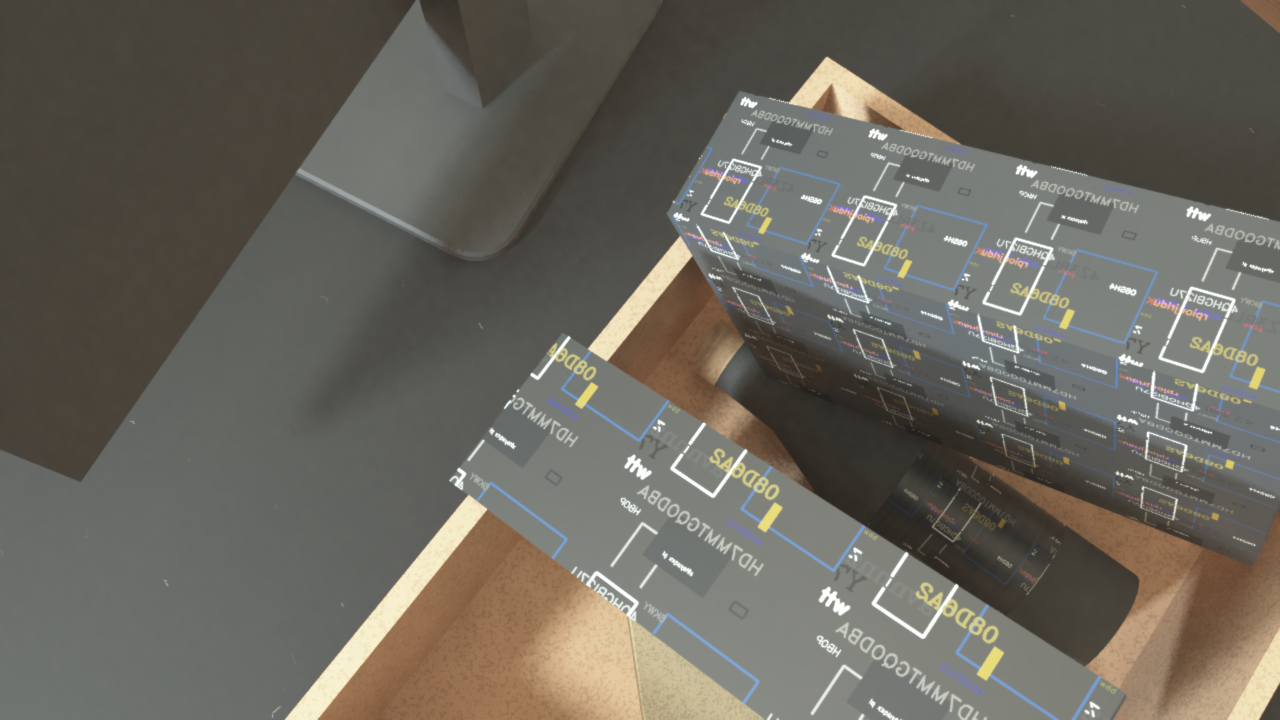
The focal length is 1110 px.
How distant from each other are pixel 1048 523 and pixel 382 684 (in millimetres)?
313

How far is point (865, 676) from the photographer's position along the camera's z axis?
32.7 cm

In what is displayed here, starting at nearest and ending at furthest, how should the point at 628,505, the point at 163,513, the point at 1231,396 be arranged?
the point at 1231,396, the point at 628,505, the point at 163,513

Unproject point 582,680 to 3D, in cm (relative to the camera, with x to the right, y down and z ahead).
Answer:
(-2.8, 15.7, 54.3)

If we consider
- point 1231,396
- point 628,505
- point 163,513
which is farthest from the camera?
point 163,513

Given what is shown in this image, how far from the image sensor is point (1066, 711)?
0.311m

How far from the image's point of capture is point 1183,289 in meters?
0.337

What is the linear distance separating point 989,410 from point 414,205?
333 mm

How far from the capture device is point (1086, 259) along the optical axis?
35.2cm

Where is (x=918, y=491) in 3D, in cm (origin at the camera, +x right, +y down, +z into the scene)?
(12.9, 6.1, 51.4)

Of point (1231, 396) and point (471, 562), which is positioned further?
point (471, 562)

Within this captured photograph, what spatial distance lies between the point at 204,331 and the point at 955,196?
0.407 meters

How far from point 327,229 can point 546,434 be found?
289 millimetres

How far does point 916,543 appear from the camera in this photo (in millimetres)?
518

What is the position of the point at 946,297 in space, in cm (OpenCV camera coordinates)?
(10.1, -2.1, 36.3)

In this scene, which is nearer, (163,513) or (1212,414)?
(1212,414)

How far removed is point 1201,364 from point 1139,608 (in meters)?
0.277

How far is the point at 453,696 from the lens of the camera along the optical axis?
0.540 meters

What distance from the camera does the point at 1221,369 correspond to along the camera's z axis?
32.3 centimetres

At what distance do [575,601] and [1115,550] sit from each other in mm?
277

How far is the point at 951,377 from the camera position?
0.418 m

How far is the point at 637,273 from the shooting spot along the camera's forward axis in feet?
2.001

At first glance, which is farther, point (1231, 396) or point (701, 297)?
point (701, 297)
